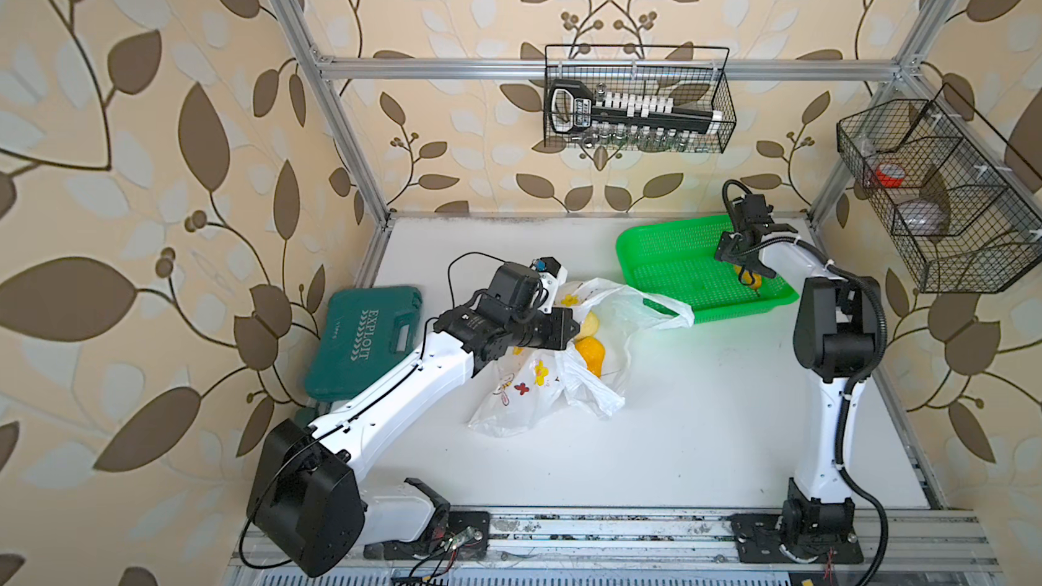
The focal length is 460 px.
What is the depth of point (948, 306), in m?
0.89
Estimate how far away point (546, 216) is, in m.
1.25
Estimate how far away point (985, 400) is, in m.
0.77
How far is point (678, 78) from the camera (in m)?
0.94
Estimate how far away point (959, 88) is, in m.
0.79
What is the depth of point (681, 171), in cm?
115.9
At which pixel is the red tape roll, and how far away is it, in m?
(890, 175), 0.828 m
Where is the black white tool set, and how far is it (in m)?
(575, 106), 0.855 m
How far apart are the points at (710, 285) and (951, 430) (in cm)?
50.8
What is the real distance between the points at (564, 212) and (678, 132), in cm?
46.5
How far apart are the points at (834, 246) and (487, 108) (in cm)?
96.0
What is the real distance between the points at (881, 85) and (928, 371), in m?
0.59
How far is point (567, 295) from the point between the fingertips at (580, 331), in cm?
9.7
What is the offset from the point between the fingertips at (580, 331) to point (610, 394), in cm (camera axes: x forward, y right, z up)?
-9.0, 4.6, -8.5
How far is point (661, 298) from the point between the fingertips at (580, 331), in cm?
16.7
